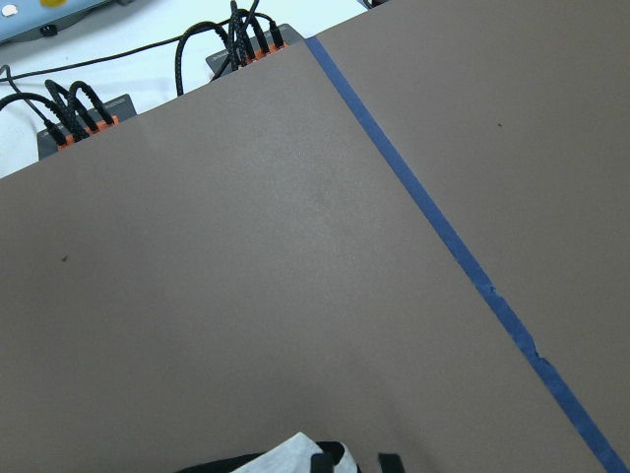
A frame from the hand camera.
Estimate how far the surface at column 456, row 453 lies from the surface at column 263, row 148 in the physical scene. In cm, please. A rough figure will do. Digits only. 22
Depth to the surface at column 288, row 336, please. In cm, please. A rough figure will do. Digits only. 26
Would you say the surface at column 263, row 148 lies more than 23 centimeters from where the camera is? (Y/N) Y
